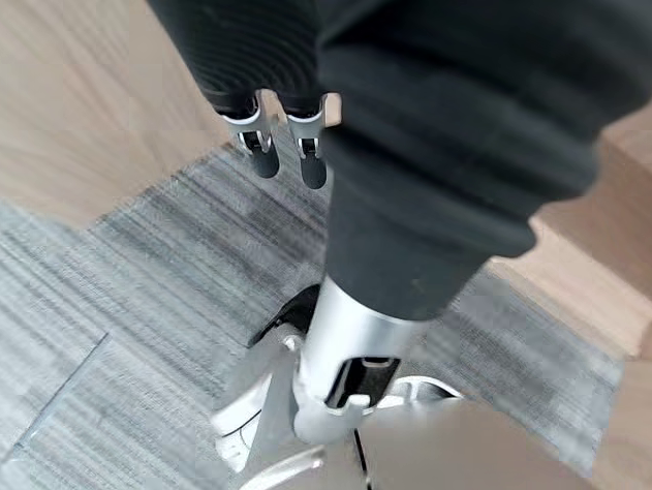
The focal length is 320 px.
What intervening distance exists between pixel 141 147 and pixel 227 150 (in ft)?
0.579

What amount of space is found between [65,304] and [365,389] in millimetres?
676

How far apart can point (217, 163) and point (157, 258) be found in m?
0.209

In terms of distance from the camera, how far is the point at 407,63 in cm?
5.0

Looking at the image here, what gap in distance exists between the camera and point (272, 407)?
0.176 m

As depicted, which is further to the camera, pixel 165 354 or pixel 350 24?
pixel 165 354

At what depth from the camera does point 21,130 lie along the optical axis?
1.189ft

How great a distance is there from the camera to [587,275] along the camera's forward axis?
0.550m

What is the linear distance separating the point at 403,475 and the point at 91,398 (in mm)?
607

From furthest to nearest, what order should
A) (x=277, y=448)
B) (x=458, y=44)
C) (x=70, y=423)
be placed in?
(x=70, y=423) → (x=277, y=448) → (x=458, y=44)

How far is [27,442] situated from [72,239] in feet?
1.132

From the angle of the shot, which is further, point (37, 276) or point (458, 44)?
point (37, 276)

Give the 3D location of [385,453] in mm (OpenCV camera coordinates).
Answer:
(29, 101, 151)

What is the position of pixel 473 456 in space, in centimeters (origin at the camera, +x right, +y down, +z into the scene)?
(7.3, 10.4, 15.2)

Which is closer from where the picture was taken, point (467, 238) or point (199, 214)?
point (467, 238)

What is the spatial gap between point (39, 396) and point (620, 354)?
994 mm

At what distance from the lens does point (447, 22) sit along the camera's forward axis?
1.78 inches

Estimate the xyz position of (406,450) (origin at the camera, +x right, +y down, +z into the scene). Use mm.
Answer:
(40, 102, 154)

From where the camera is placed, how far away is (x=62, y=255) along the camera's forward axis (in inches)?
23.21

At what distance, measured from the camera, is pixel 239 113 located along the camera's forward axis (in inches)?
5.21

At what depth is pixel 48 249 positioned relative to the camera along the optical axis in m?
0.591

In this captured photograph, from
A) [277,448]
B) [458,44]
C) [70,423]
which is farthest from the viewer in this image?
[70,423]

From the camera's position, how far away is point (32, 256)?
23.12 inches
